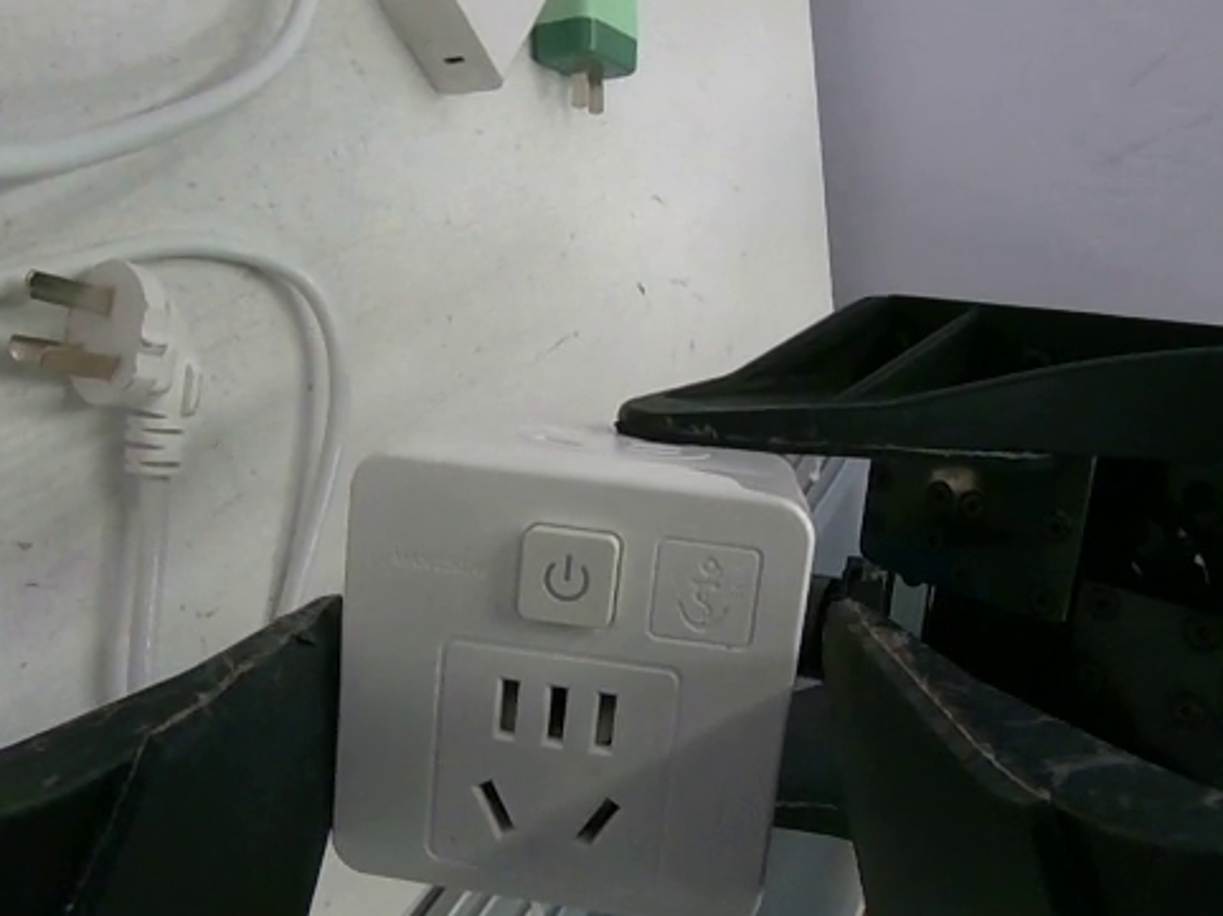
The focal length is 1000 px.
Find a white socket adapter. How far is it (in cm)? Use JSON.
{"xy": [574, 602], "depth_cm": 12.6}
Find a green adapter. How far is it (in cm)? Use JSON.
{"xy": [584, 36], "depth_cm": 37.4}
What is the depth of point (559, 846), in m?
0.13
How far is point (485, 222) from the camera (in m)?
0.37
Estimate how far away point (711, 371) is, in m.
0.56
